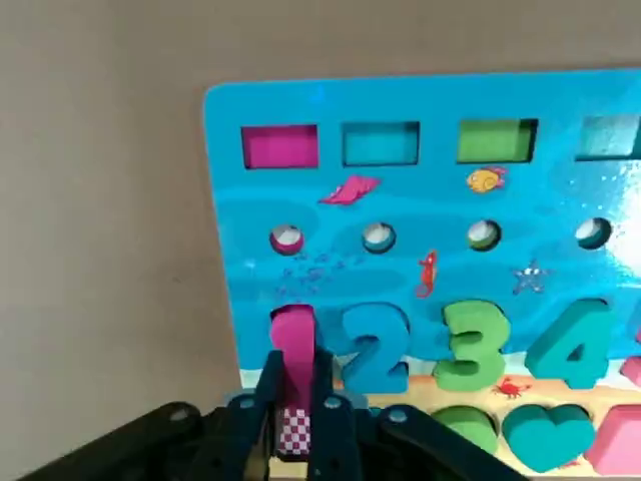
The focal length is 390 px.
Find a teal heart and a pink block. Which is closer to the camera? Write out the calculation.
Teal heart: pixel (546, 438), depth: about 16.3 cm
Pink block: pixel (292, 321), depth: about 14.0 cm
Comparison: 14.0 < 16.3
Answer: pink block
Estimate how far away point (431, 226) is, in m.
0.136
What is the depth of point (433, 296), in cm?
14.6
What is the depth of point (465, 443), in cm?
9.1
